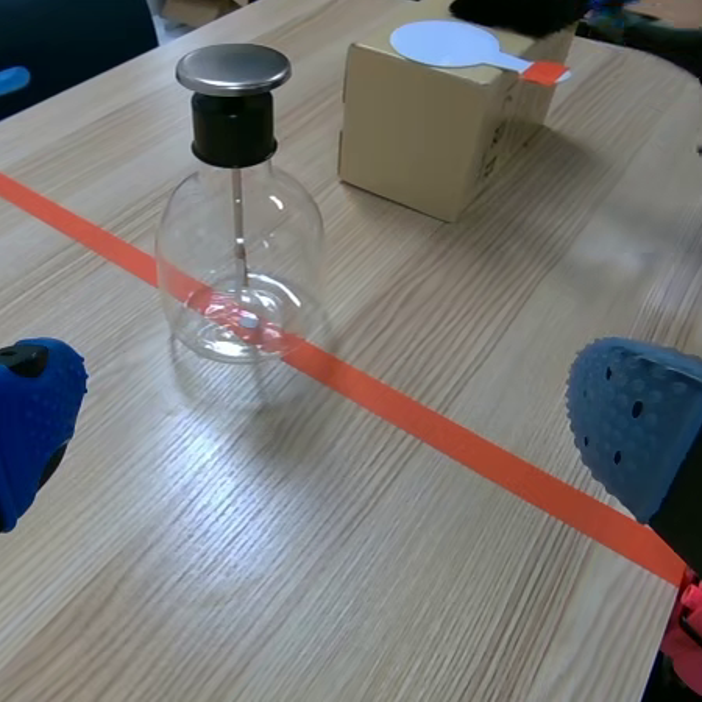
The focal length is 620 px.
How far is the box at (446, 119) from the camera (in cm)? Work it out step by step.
Physical size ≈ 13.3 cm
Opposite edges: (375, 30), (493, 178)
Size in the image = √((493 − 375)² + (178 − 30)²) = 189 px
Distance from the camera = focal length × physical size ÷ size in the image = 620 × 13.3 ÷ 189 = 43.6 cm
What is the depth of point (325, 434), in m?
0.314
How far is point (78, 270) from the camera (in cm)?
40.5
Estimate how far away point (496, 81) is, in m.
0.369
